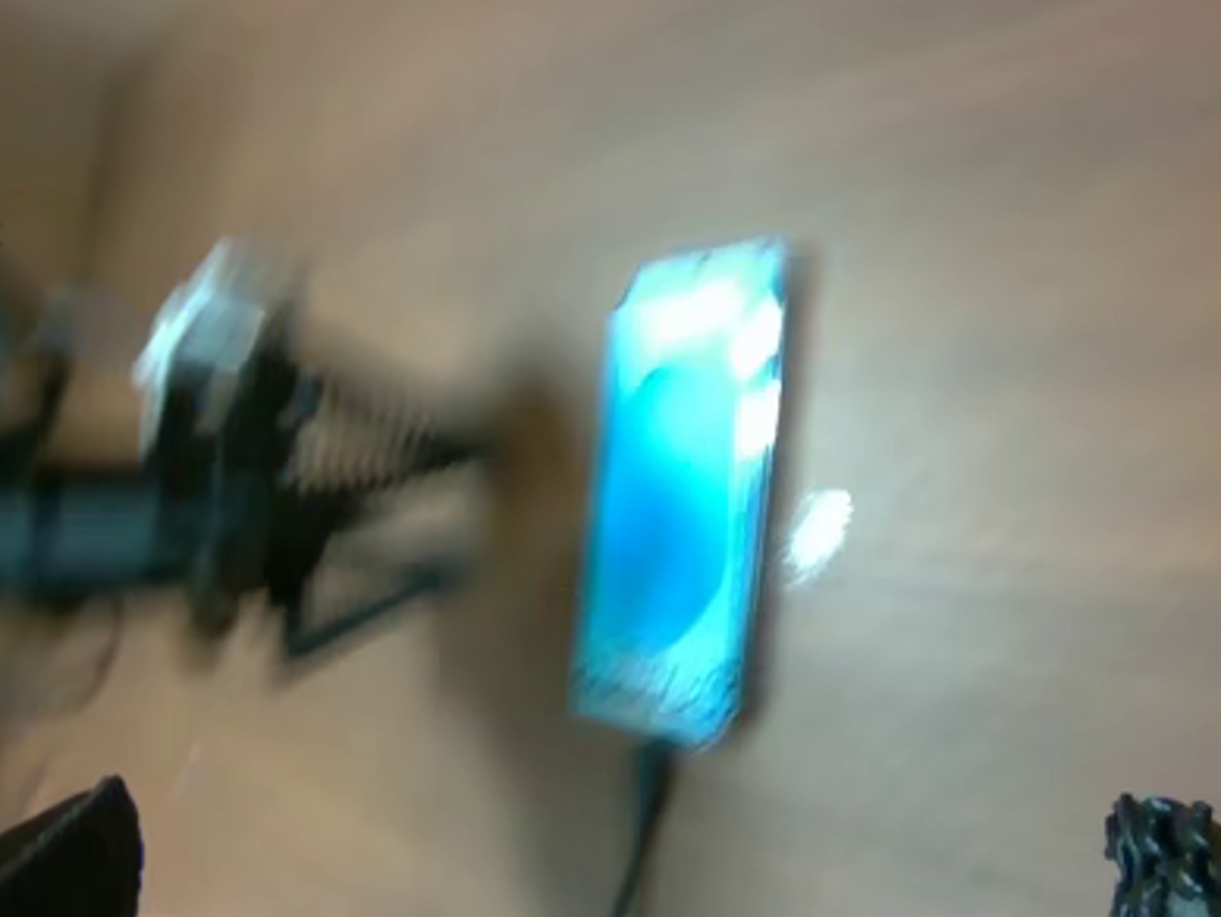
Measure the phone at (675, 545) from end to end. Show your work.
Real size ≈ 15.7 cm
Opposite edges: (655, 736), (708, 249)
Size in the image = √((708 − 655)² + (736 − 249)²) = 490 px
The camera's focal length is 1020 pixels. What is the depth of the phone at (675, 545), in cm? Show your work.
Depth = focal length × real size ÷ size in the image = 1020 × 15.7 ÷ 490 = 32.7 cm
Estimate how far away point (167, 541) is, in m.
0.308
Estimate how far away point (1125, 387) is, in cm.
23.6
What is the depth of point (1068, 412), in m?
0.245
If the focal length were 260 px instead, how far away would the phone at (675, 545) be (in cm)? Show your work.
Depth = focal length × real size ÷ size in the image = 260 × 15.7 ÷ 490 = 8.3 cm
